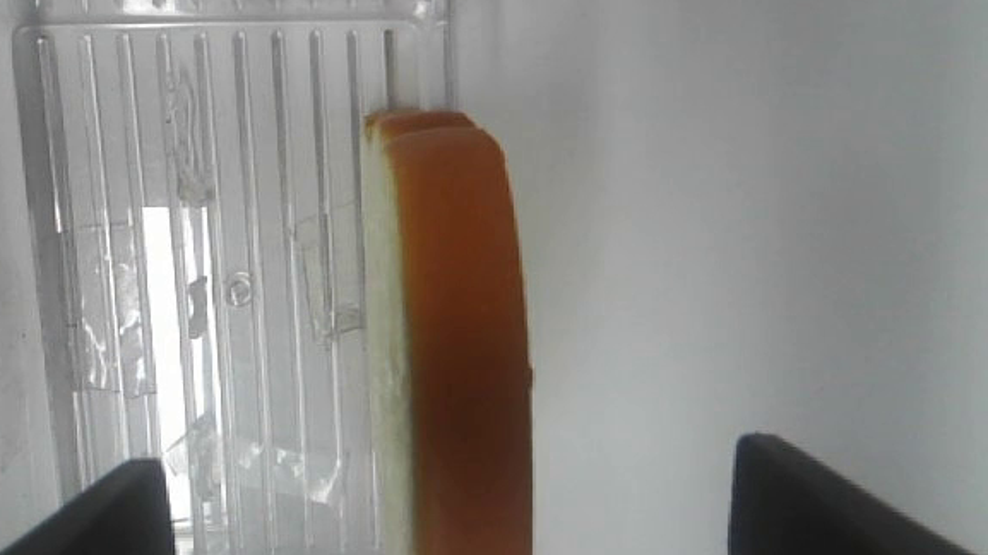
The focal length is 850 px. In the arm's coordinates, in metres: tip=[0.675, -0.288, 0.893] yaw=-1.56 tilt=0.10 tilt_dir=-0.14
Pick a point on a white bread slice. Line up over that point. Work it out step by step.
White bread slice: at (449, 375)
Going straight down, the gripper lands at: (439, 475)
Error right in the image ≈ 0.002 m
Error up in the image ≈ 0.015 m
Image right, in the arm's axes = (cos(yaw), sin(yaw)) = (cos(-1.56), sin(-1.56)) = (0.011, -1.000)
Image up, in the arm's axes = (-sin(yaw), cos(yaw)) = (1.000, 0.011)
Move = error right * image right + error up * image up = 0.002 * (0.011, -1.000) + 0.015 * (1.000, 0.011) = (0.015, -0.002) m
Target = tip + move = (0.675, -0.288) + (0.015, -0.002) = (0.690, -0.290) m
Length of the move = sqrt(0.015^2 + (-0.002)^2) = 0.015 m
Lined up before the move (within 0.02 m)? 0.015 < 0.02, so yes
